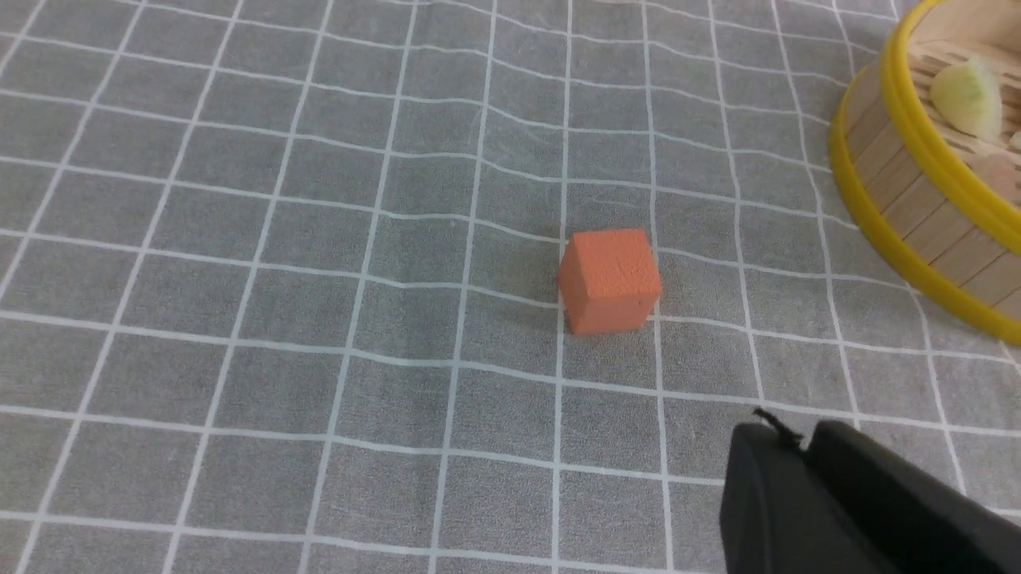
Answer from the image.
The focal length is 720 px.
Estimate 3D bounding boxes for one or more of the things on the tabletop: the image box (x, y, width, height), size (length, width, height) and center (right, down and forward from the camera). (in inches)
- orange cube: [558, 229, 104, 106]; [1.5, 1.5, 1.3]; [1.7, 0.0, 13.2] in

